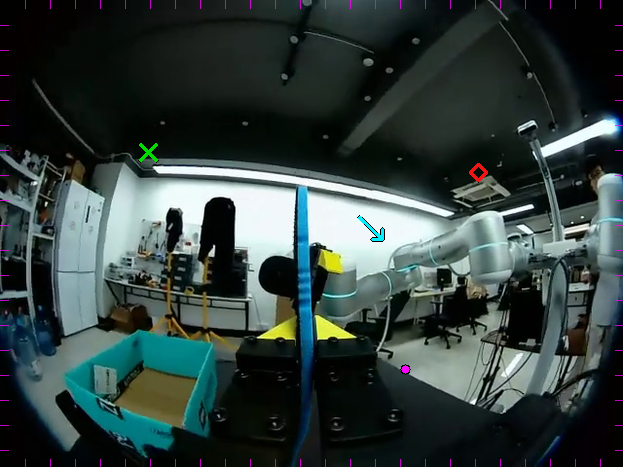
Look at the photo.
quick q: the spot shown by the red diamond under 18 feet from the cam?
yes
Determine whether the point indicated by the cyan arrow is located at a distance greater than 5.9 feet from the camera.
yes
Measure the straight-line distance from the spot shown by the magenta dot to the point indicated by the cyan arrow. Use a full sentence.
The vector from the spot shown by the magenta dot to the point indicated by the cyan arrow has a length of 7.9 feet.
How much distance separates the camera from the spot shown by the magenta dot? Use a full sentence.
The spot shown by the magenta dot appears at a camera distance of 6.0 feet.
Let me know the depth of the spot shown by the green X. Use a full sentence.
From the viewpoint of this photo, the spot shown by the green X is 8.0 feet away.
